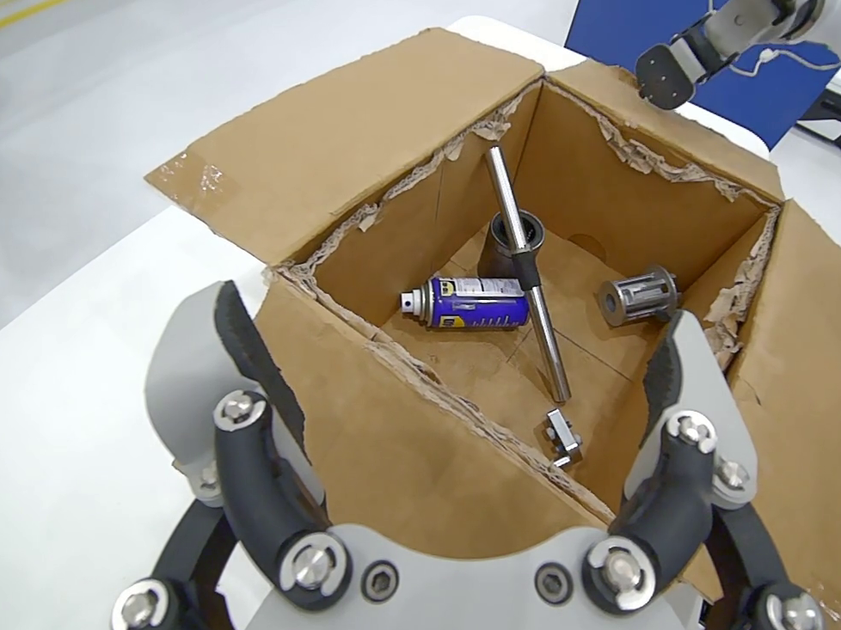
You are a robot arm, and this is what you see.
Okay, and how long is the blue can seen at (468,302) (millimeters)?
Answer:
about 112 mm
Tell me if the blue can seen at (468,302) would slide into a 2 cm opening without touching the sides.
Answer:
no
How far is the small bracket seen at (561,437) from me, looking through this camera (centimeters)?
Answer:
about 32.4 cm
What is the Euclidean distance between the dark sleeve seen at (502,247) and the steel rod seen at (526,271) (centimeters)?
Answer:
about 3.0 cm
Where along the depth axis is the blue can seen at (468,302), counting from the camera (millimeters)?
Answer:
about 351 mm
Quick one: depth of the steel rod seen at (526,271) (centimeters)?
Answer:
about 35.2 cm
